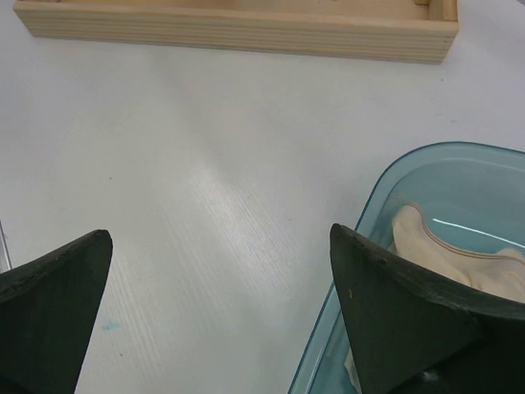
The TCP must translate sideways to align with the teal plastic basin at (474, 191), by 0.219 meters to the right.
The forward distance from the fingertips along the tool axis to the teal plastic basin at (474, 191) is 0.127 meters.
